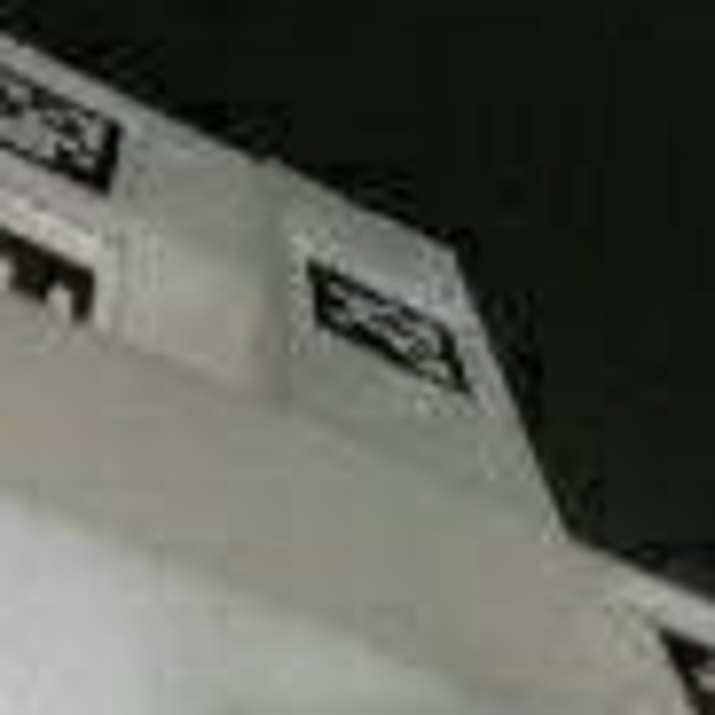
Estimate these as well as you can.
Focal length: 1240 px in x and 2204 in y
<question>does the surface at column 373, row 498 sit further than 16 cm away from the lens
Format: JSON</question>
<answer>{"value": false}</answer>
<question>How much farther off is the surface at column 66, row 51 than the surface at column 19, row 412? Answer in cm. Format: JSON</question>
<answer>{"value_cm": 8.1}</answer>
<question>depth check: the surface at column 43, row 247 vs the surface at column 192, row 90, which is farther
Format: JSON</question>
<answer>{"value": "surface at column 192, row 90"}</answer>
<question>depth of the surface at column 671, row 451
Answer in cm. Format: JSON</question>
<answer>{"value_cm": 21.1}</answer>
